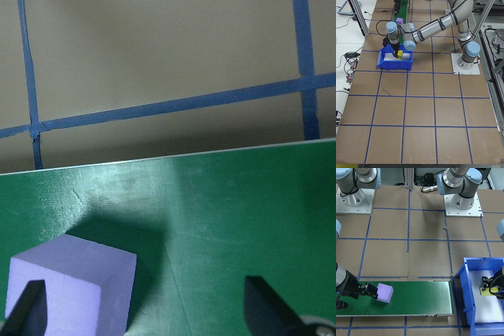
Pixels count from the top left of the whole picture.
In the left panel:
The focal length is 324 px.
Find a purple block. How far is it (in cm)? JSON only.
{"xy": [73, 279], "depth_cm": 17.8}
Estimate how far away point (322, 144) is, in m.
0.176
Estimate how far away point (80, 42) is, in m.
0.300
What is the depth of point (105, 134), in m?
0.298
